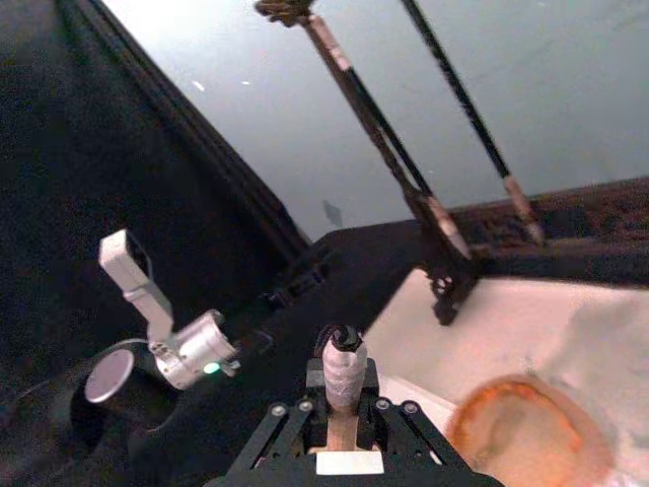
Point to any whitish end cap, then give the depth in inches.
(344, 372), 5.0in
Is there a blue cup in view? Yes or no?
No
